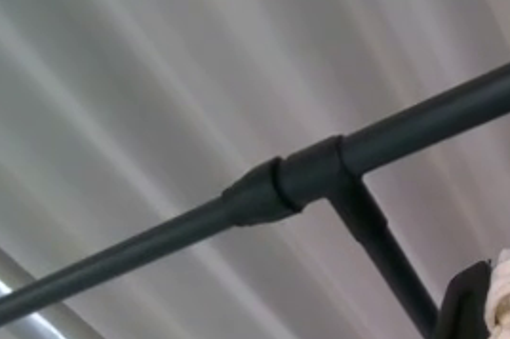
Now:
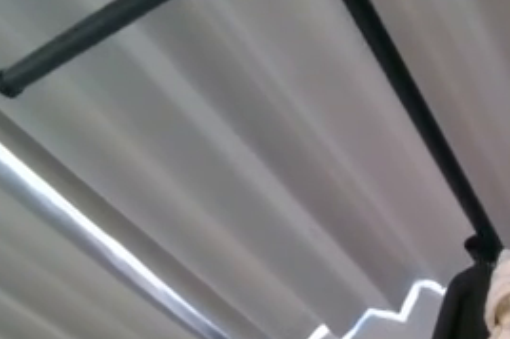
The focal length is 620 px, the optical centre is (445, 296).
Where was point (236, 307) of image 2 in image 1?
out of view
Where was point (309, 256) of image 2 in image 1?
out of view
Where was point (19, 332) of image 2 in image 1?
out of view
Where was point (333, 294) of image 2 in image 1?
out of view
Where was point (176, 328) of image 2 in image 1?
out of view
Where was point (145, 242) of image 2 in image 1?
out of view
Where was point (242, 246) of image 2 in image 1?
out of view
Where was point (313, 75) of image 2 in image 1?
[337, 235]
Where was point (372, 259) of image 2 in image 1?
out of view
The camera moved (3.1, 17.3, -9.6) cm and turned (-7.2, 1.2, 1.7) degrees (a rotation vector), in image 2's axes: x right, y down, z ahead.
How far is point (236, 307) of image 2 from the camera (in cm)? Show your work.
In image 1: out of view, so can't triangulate
Depth by eye ≈ 162.8 cm
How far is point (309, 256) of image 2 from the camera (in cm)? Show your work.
In image 1: out of view, so can't triangulate
Depth by eye ≈ 150.2 cm
